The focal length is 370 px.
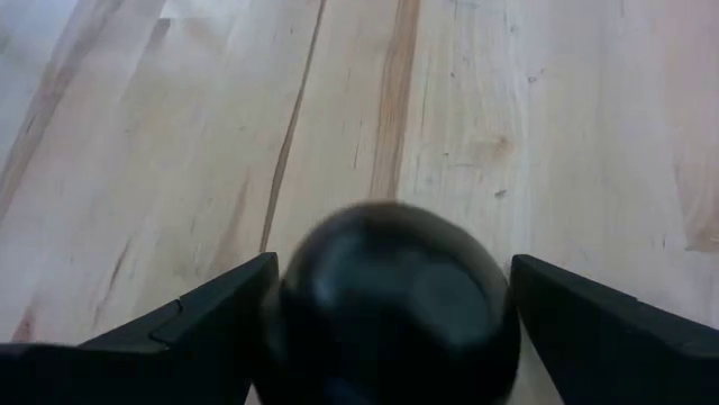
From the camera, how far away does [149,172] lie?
144 millimetres

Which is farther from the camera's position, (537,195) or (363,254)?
(537,195)

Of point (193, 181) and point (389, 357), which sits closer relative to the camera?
point (389, 357)

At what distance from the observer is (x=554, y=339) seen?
0.284 feet

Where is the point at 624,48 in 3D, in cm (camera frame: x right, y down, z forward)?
(9.5, -5.7, 13.0)

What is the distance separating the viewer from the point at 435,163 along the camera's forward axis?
0.126 meters

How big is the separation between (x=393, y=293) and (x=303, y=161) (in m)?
0.078

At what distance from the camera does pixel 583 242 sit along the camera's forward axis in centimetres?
10.8

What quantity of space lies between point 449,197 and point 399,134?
0.030m

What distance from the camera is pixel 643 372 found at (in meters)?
0.063

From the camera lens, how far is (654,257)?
0.340 ft

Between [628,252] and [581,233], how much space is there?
1.3cm

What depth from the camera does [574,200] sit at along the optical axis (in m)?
0.113

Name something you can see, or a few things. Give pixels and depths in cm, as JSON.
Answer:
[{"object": "ball", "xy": [388, 304], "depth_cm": 6.9}]

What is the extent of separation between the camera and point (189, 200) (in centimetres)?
13.6

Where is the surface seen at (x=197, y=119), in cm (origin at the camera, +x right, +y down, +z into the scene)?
(-6.9, -3.6, 15.0)

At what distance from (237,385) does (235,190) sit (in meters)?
0.073

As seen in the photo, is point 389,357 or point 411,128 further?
point 411,128
